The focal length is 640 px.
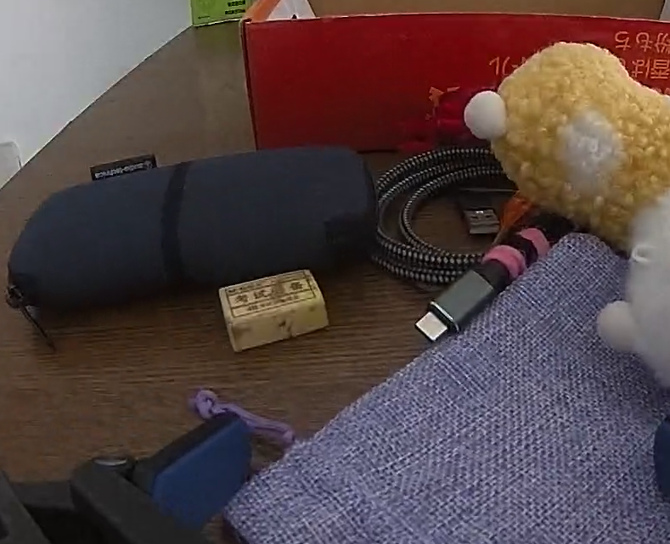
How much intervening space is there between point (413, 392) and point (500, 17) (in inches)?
7.64

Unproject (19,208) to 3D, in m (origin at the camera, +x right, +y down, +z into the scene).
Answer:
(-0.173, -0.033, 0.313)

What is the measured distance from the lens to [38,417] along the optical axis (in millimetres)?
181

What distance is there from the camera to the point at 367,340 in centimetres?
19.7

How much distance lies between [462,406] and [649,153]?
0.309 ft

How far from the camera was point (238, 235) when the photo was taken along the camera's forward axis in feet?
0.689

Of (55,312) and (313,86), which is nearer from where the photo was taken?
(55,312)

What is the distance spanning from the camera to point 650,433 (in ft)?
0.476

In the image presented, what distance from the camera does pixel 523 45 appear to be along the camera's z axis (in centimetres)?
28.3

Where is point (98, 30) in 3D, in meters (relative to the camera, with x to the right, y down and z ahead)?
(-0.346, -0.333, 0.808)

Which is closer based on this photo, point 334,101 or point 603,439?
point 603,439

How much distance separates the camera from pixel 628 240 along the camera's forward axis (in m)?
0.182

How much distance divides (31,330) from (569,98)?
20.5 centimetres

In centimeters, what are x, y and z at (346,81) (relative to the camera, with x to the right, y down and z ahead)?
(0.3, -9.2, 29.9)

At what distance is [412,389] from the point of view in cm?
17.0

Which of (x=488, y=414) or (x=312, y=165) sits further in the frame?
(x=312, y=165)

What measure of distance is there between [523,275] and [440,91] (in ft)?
0.452

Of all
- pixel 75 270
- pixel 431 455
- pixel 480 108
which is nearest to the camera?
pixel 431 455

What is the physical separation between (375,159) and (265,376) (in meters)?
0.160

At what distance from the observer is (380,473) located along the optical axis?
0.477 ft

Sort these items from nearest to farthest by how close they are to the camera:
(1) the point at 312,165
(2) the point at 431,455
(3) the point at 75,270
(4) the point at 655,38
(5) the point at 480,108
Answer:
(2) the point at 431,455, (5) the point at 480,108, (3) the point at 75,270, (1) the point at 312,165, (4) the point at 655,38

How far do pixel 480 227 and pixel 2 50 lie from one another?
87.4cm

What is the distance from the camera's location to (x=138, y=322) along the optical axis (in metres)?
0.216
